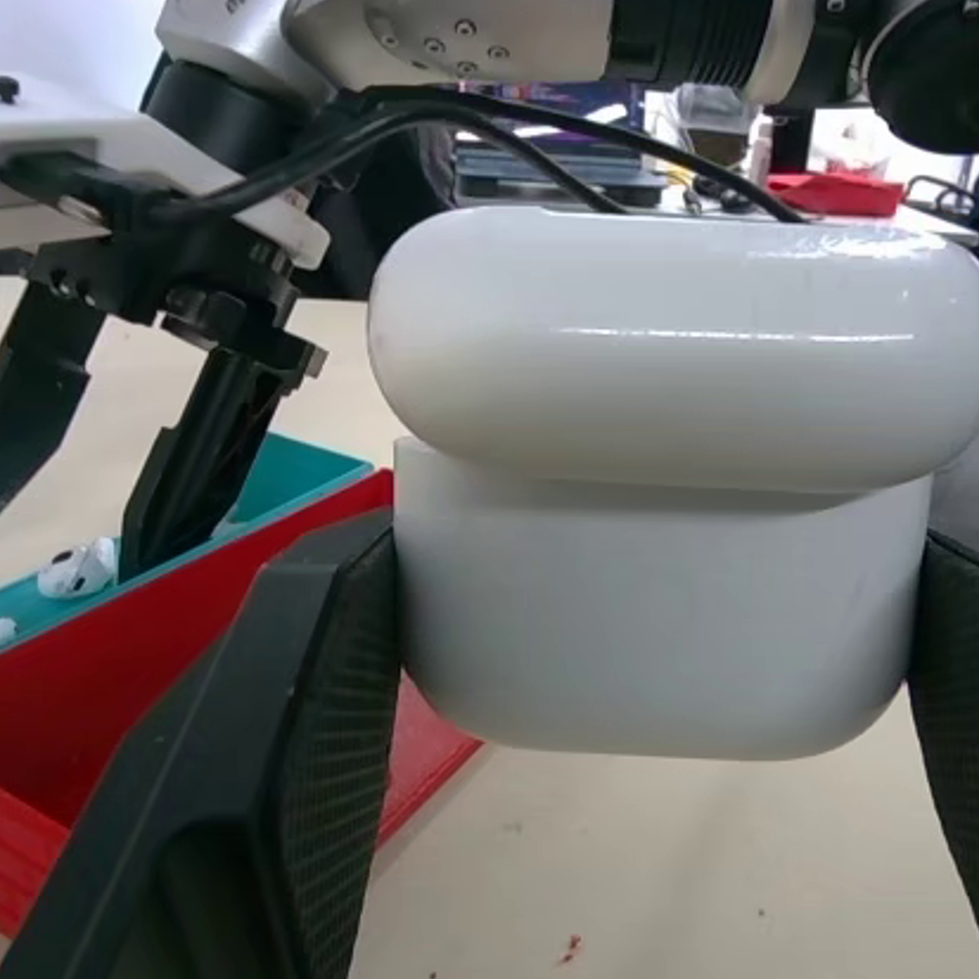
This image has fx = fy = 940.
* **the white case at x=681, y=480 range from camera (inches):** 3.1
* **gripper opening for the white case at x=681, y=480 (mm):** 49
